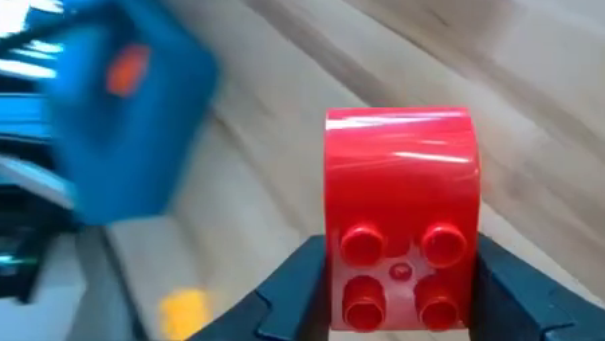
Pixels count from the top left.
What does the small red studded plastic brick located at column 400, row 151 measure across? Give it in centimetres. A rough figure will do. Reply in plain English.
Just about 3 centimeters.

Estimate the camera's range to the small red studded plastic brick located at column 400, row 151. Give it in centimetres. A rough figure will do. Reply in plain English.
The small red studded plastic brick located at column 400, row 151 sits about 9 centimeters away.

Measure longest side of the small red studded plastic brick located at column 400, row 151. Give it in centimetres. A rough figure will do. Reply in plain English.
5 centimeters.

